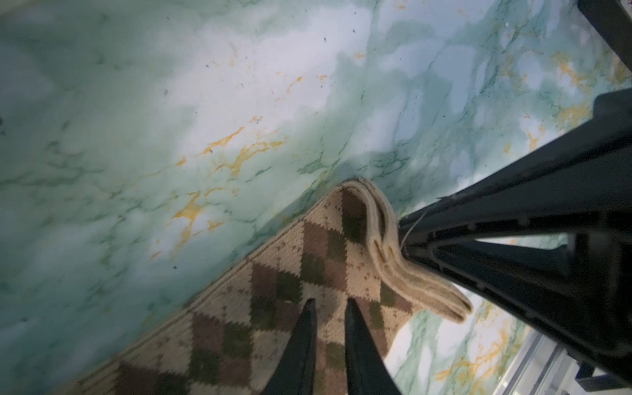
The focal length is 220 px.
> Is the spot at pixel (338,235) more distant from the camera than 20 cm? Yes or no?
no
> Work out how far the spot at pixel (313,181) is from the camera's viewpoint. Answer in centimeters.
approximately 10.9 cm
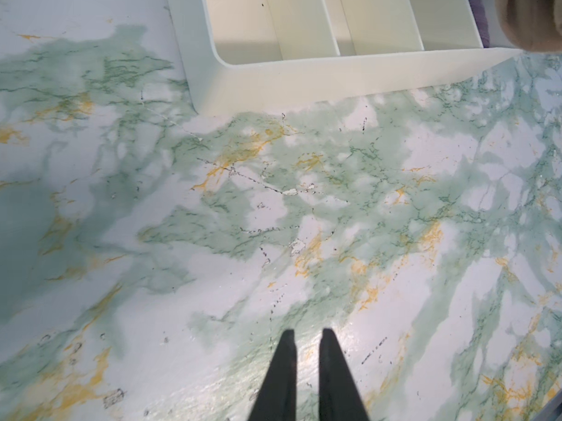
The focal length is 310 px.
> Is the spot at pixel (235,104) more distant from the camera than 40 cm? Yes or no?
no
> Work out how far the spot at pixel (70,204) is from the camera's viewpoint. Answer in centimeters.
approximately 17.1 cm
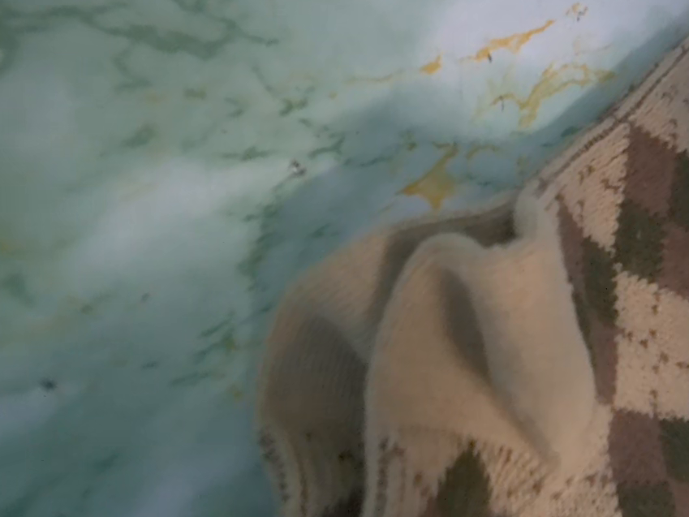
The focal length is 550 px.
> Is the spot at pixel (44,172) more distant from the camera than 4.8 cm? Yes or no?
yes
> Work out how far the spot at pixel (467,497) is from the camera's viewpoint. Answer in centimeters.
approximately 8.3 cm
